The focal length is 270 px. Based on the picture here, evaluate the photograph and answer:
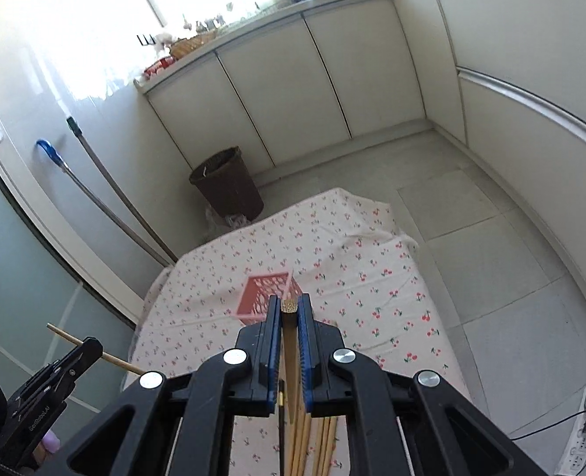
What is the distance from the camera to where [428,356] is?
0.990 ft

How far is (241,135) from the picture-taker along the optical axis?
1214mm

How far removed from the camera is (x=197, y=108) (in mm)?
1107

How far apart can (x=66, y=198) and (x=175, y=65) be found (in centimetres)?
77.4

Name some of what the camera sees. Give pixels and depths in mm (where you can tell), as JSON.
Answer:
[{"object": "pink basket", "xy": [265, 296]}, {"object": "chopstick", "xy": [290, 335], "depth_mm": 120}, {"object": "cherry-print worktop", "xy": [351, 256], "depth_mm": 486}]

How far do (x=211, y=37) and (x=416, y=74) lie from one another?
0.98m

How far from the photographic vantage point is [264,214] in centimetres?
123.0

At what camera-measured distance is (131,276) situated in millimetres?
755

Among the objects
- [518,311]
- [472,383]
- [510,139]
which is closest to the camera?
[472,383]

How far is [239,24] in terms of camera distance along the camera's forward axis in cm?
124.5

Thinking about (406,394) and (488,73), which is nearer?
(406,394)

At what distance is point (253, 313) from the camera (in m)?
0.35

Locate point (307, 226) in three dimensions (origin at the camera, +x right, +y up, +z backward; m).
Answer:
(0.032, 0.024, -0.590)

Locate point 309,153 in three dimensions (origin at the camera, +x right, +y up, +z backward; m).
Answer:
(0.082, 0.418, -1.297)

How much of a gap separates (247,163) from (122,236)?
74.4cm

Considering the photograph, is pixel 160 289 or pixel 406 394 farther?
pixel 160 289

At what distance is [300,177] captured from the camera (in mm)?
1352

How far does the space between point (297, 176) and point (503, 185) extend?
962 millimetres
